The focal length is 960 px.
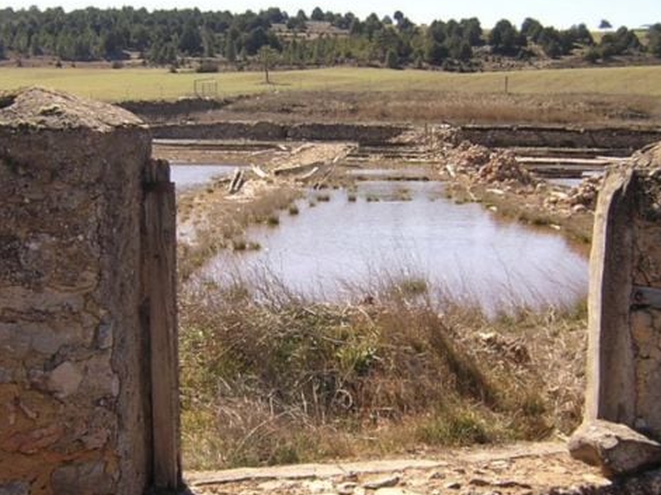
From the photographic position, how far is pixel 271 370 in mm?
7374

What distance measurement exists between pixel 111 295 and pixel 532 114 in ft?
153

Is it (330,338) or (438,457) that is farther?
(330,338)

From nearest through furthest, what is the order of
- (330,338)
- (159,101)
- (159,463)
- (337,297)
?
(159,463), (330,338), (337,297), (159,101)

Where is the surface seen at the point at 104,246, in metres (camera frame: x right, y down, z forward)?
(-0.87, -0.01, 3.70)

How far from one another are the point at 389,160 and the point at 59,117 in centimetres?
3244

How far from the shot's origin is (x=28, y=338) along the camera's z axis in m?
3.68

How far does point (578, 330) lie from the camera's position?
9.22 metres

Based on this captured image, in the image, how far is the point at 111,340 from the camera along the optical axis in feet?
12.3

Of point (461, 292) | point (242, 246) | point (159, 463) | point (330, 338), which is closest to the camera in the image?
point (159, 463)

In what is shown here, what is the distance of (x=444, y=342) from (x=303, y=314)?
1.21 metres

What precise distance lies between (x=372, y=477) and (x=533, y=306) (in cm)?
688

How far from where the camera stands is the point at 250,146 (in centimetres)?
4121

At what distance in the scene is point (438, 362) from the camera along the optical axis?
7185mm

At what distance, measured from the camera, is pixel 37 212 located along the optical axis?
3621 mm

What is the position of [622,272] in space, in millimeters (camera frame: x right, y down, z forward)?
(1423, 123, 4687)

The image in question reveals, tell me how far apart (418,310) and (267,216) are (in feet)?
46.8

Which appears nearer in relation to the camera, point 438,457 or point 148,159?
point 148,159

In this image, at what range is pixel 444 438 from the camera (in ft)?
18.6

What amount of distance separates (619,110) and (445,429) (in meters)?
47.2

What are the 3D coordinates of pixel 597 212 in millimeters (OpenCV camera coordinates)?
(1386, -182, 4995)

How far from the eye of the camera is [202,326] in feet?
25.9

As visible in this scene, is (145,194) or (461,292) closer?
(145,194)
